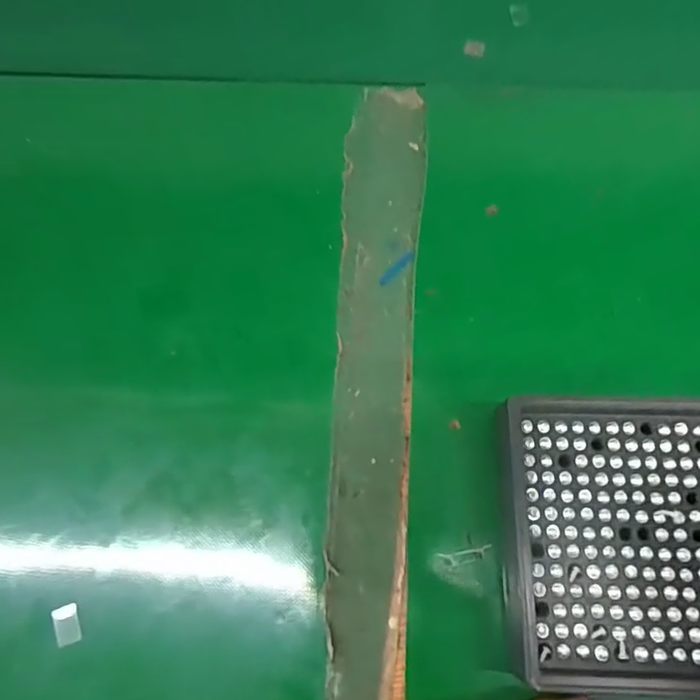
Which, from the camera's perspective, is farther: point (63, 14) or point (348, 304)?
point (63, 14)

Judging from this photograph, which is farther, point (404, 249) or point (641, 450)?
point (404, 249)

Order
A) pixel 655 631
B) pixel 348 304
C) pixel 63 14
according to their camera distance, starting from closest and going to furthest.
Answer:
pixel 655 631, pixel 348 304, pixel 63 14

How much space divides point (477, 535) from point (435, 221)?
0.130m

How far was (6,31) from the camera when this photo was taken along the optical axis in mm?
487

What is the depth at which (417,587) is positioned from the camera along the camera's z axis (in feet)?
0.657

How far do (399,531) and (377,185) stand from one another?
0.148m

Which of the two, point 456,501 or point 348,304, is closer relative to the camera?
point 456,501

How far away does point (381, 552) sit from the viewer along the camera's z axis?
0.664 feet

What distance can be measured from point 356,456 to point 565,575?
8.1 centimetres

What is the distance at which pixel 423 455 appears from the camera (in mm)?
215

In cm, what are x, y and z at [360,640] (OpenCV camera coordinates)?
(0.3, 9.9, 19.2)

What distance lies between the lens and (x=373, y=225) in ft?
0.808

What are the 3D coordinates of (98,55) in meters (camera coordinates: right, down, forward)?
(-0.249, -0.292, 0.557)

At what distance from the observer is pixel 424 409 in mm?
220

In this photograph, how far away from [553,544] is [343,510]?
0.073 meters

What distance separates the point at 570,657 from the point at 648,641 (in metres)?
0.025

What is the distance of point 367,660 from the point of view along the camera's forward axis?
19.1 centimetres

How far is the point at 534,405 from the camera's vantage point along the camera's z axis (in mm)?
196

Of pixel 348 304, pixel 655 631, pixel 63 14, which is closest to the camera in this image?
pixel 655 631

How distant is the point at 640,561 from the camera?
0.185 m

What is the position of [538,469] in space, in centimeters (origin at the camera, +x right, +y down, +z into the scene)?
(6.6, 4.2, 19.6)
